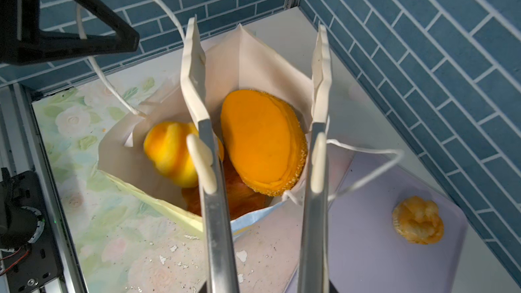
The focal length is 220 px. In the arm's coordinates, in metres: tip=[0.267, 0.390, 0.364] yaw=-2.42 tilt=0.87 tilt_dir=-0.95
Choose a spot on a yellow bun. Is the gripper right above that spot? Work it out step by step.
Yellow bun: pixel (170, 149)
Going straight down, the gripper lands at: (239, 268)
Error right in the image ≈ -0.078 m
Error up in the image ≈ 0.106 m
Image right, in the arm's axes = (cos(yaw), sin(yaw)) = (cos(-2.42), sin(-2.42)) = (-0.751, -0.661)
Image up, in the arm's axes = (-sin(yaw), cos(yaw)) = (0.661, -0.751)
Move = error right × image right + error up × image up = -0.078 × (-0.751, -0.661) + 0.106 × (0.661, -0.751) = (0.129, -0.028) m
Goal = tip + move = (0.267, 0.390) + (0.129, -0.028) = (0.396, 0.362) m
Length of the move = √(0.129² + (-0.028)²) = 0.132 m
Lined up (within 0.02 m)? 0.132 ≥ 0.02, so no
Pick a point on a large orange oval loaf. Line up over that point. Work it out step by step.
Large orange oval loaf: pixel (263, 138)
Going straight down, the gripper lands at: (239, 268)
Error right in the image ≈ 0.017 m
Error up in the image ≈ 0.128 m
Image right, in the arm's axes = (cos(yaw), sin(yaw)) = (cos(-2.42), sin(-2.42)) = (-0.751, -0.661)
Image up, in the arm's axes = (-sin(yaw), cos(yaw)) = (0.661, -0.751)
Move = error right × image right + error up × image up = 0.017 × (-0.751, -0.661) + 0.128 × (0.661, -0.751) = (0.072, -0.107) m
Goal = tip + move = (0.267, 0.390) + (0.072, -0.107) = (0.339, 0.283) m
Length of the move = √(0.072² + (-0.107)²) = 0.129 m
Lined up already (within 0.02 m)? 0.129 ≥ 0.02, so no
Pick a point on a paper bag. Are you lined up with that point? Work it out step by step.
Paper bag: pixel (249, 56)
Going straight down, the gripper lands at: (239, 268)
Error right in the image ≈ -0.002 m
Error up in the image ≈ 0.226 m
Image right, in the arm's axes = (cos(yaw), sin(yaw)) = (cos(-2.42), sin(-2.42)) = (-0.751, -0.661)
Image up, in the arm's axes = (-sin(yaw), cos(yaw)) = (0.661, -0.751)
Move = error right × image right + error up × image up = -0.002 × (-0.751, -0.661) + 0.226 × (0.661, -0.751) = (0.151, -0.168) m
Goal = tip + move = (0.267, 0.390) + (0.151, -0.168) = (0.418, 0.222) m
Length of the move = √(0.151² + (-0.168)²) = 0.226 m
Lined up (within 0.02 m)? 0.226 ≥ 0.02, so no
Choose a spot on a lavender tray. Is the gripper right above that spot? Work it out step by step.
Lavender tray: pixel (387, 280)
Going straight down, the gripper lands at: (239, 268)
Error right in the image ≈ 0.286 m
Error up in the image ≈ -0.020 m
Image right, in the arm's axes = (cos(yaw), sin(yaw)) = (cos(-2.42), sin(-2.42)) = (-0.751, -0.661)
Image up, in the arm's axes = (-sin(yaw), cos(yaw)) = (0.661, -0.751)
Move = error right × image right + error up × image up = 0.286 × (-0.751, -0.661) + (-0.020) × (0.661, -0.751) = (-0.228, -0.174) m
Goal = tip + move = (0.267, 0.390) + (-0.228, -0.174) = (0.039, 0.216) m
Length of the move = √((-0.228)² + (-0.174)²) = 0.287 m
Lined up (within 0.02 m)? 0.287 ≥ 0.02, so no
